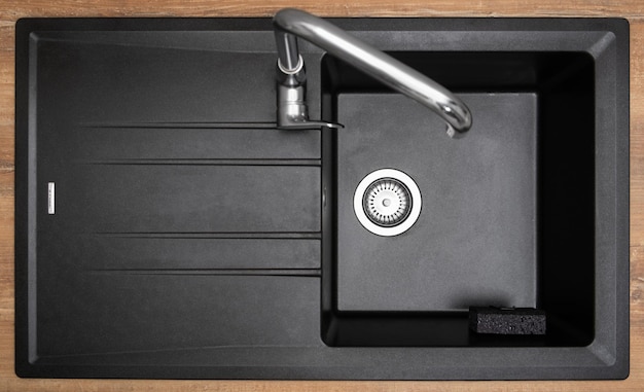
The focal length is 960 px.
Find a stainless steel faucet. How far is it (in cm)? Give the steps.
Position in the image: (359, 60)
Edges: (277, 47), (468, 109)
Size in the image = √((468 - 277)² + (109 - 47)²) = 201 px
Actual size ≈ 24.6 cm
Distance from the camera = focal length · actual size / size in the image = 960 · 24.6 / 201 = 117.5 cm
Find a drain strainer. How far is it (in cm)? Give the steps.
Position in the image: (387, 202)
Edges: (354, 197), (420, 207)
Size in the image = √((420 - 354)² + (207 - 197)²) = 67 px
Actual size ≈ 10.6 cm
Distance from the camera = focal length · actual size / size in the image = 960 · 10.6 / 67 = 151.9 cm
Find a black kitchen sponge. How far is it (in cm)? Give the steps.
Position in the image: (506, 320)
Edges: (469, 319), (544, 322)
Size in the image = √((544 - 469)² + (322 - 319)²) = 75 px
Actual size ≈ 11.3 cm
Distance from the camera = focal length · actual size / size in the image = 960 · 11.3 / 75 = 144.6 cm
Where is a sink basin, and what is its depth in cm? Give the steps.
Position in the image: (283, 212)
Edges: (20, 204), (624, 204)
Size in the image = 624 - 20 = 604 px
Actual size ≈ 88.5 cm
Distance from the camera = focal length · actual size / size in the image = 960 · 88.5 / 604 = 140.7 cm
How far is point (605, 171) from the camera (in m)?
1.388
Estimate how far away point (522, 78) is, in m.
1.496
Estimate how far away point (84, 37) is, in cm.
140.3
